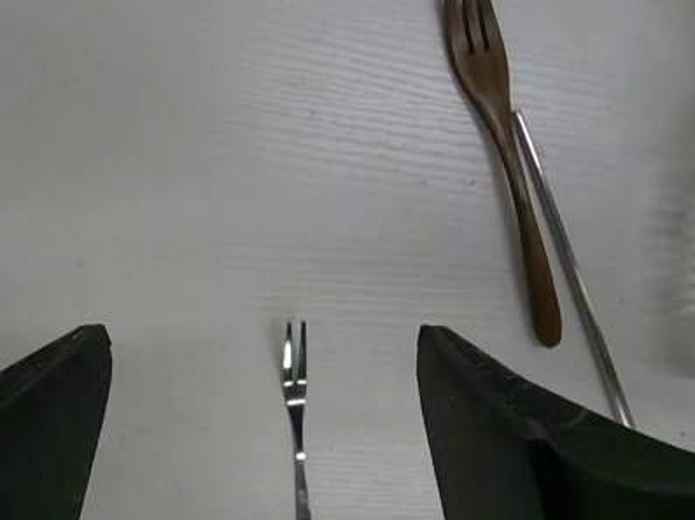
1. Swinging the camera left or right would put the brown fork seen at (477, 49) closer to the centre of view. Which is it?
right
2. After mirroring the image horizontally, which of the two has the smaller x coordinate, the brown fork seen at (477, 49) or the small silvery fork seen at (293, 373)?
the brown fork
